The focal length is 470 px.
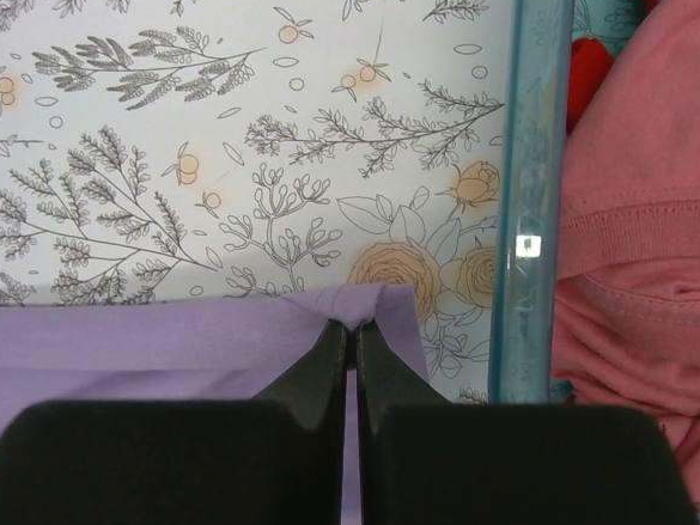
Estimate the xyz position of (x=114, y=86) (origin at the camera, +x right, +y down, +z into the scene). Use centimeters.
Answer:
(-11.0, -8.2, 21.8)

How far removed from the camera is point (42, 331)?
198mm

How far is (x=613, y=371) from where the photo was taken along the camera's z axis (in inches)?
6.73

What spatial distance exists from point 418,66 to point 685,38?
9.7 cm

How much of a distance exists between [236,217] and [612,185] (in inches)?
5.87

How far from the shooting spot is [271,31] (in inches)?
8.22

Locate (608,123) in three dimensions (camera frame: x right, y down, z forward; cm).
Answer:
(8.3, -4.4, 14.7)

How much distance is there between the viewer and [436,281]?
0.201 meters

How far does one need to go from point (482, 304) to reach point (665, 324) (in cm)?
6.7

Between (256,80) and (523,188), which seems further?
(256,80)

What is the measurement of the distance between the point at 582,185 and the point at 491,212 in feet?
0.162

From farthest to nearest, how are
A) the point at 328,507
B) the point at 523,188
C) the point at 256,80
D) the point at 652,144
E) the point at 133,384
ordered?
the point at 256,80, the point at 133,384, the point at 652,144, the point at 523,188, the point at 328,507

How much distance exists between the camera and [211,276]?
21.3 cm

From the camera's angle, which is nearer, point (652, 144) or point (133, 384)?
point (652, 144)

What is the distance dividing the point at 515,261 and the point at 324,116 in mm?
122

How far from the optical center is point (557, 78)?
0.113m

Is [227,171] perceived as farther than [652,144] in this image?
Yes

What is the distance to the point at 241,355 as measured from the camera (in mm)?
178

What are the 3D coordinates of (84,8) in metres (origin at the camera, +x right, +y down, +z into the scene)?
(-0.125, -0.119, 0.219)

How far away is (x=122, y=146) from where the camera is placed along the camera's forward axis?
21.8 centimetres

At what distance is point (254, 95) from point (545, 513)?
21.0 centimetres

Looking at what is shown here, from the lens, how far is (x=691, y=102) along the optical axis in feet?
0.454

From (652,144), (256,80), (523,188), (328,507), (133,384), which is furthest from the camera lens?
(256,80)
